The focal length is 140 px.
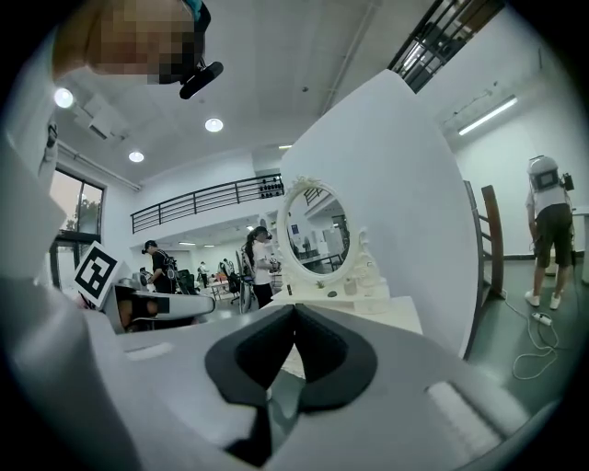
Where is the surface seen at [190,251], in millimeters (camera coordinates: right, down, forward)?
(-4008, 673, 4655)

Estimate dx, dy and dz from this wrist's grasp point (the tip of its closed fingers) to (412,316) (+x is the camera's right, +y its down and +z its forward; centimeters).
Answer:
(51.3, 30.1, 32.9)

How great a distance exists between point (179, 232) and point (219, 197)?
70.21 inches

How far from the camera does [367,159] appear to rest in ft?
2.840

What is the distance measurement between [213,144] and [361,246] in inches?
234.26

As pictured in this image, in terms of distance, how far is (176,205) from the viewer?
3.991m

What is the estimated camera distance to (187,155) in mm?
4068

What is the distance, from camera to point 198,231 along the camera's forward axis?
13.698 feet

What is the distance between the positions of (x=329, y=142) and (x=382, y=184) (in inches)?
32.40

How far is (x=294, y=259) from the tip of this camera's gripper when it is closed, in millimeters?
863

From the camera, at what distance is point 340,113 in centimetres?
100.0

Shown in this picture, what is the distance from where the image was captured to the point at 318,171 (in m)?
1.602

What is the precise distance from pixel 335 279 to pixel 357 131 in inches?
43.09

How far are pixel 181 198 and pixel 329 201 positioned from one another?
212.96 inches

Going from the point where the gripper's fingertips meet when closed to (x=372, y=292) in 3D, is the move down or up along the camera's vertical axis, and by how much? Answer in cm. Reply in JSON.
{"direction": "down", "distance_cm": 24.1}

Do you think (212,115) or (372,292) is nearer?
(372,292)

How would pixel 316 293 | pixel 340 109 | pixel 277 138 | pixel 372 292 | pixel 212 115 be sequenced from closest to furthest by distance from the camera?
1. pixel 372 292
2. pixel 316 293
3. pixel 340 109
4. pixel 212 115
5. pixel 277 138

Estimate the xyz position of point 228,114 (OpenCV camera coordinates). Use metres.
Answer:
(-2.166, -3.953, 3.491)

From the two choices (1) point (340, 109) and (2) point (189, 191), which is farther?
(2) point (189, 191)

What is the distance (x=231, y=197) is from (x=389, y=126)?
465.0 cm

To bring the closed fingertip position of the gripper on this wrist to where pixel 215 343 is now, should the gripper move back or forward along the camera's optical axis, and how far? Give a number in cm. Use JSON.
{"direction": "back", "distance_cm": 5.9}

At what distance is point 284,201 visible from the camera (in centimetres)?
95.0

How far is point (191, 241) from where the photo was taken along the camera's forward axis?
473.7 cm

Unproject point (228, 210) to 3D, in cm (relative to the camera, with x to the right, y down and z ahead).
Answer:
(-213.9, -78.4, 425.1)

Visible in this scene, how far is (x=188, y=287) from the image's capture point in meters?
2.680

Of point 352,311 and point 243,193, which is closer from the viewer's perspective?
point 352,311

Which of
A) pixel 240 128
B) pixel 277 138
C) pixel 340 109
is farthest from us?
pixel 277 138
